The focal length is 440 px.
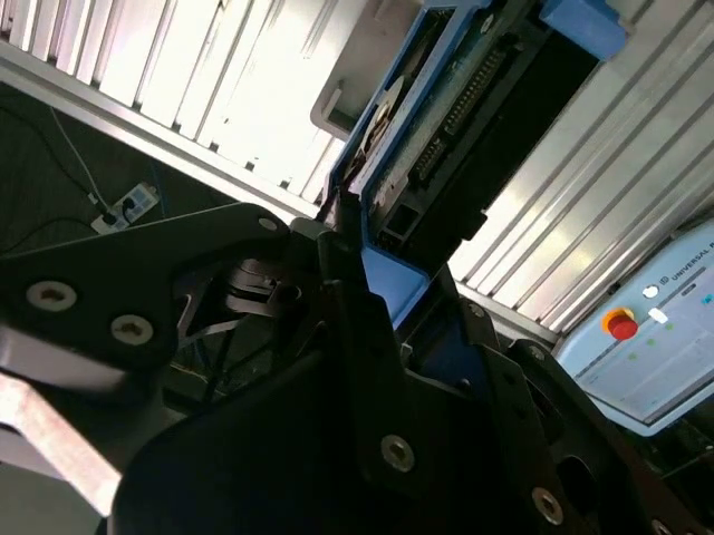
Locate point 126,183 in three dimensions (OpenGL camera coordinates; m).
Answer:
(-0.688, 0.248, -1.327)

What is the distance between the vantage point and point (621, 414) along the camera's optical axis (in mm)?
601

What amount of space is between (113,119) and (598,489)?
19.22 inches

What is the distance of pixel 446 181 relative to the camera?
4.42 inches

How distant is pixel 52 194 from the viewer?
4.391ft

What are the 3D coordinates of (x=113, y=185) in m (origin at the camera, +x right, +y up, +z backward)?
(-0.730, 0.242, -1.328)

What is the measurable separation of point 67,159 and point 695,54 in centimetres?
146.3

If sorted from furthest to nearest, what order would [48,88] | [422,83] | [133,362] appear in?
[48,88] > [422,83] > [133,362]

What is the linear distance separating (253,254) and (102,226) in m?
1.48

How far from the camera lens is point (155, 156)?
1.473ft

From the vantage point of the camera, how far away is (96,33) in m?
0.39

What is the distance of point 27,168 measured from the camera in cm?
130.0

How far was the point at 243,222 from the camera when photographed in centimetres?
10.3

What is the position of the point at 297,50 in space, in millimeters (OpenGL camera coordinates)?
(-53, 197, -403)

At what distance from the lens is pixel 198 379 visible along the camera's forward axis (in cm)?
156.4

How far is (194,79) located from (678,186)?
20.14 inches

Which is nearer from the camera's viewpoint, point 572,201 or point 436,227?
point 436,227

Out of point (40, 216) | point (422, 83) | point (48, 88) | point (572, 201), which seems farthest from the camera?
point (40, 216)

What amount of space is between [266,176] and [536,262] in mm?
323

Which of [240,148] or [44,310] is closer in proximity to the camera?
[44,310]

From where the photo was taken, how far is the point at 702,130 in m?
0.44

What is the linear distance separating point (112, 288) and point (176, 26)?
406 millimetres

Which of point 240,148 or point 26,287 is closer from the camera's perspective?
point 26,287
